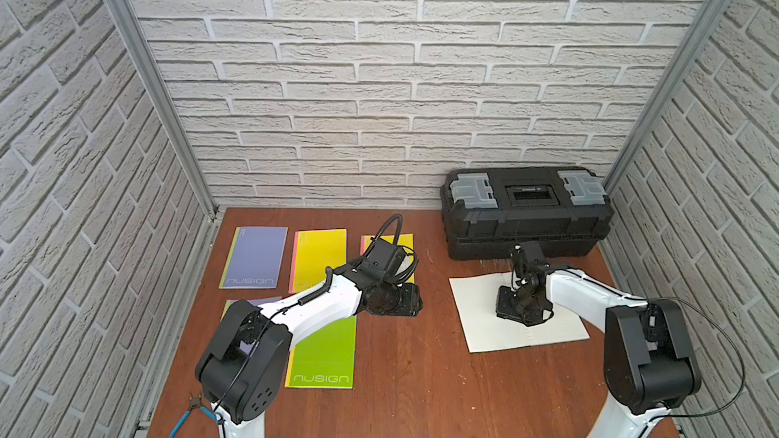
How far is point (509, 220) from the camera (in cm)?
99.0
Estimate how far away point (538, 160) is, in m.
1.134
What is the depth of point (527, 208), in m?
0.998
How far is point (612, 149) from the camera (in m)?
1.104
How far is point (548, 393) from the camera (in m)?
0.889
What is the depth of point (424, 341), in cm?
96.2
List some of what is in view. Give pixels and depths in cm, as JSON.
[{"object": "black plastic toolbox", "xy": [488, 212], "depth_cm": 99.5}]
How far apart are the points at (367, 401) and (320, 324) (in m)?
0.359
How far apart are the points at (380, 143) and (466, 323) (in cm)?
52.8
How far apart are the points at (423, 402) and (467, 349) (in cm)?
16.5
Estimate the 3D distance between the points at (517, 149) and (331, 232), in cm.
57.4
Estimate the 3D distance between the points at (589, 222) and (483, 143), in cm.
34.0
